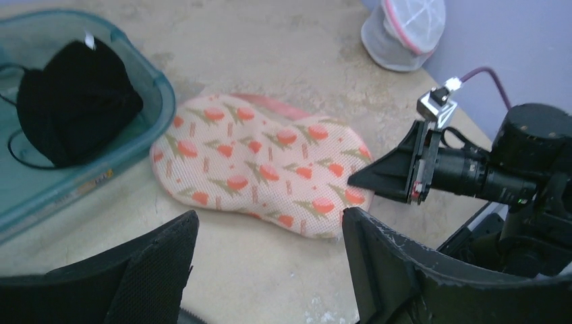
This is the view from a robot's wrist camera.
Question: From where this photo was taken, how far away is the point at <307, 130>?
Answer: 43.4 centimetres

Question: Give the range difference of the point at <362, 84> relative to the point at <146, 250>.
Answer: 50.4 centimetres

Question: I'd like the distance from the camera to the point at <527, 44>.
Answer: 53.2 centimetres

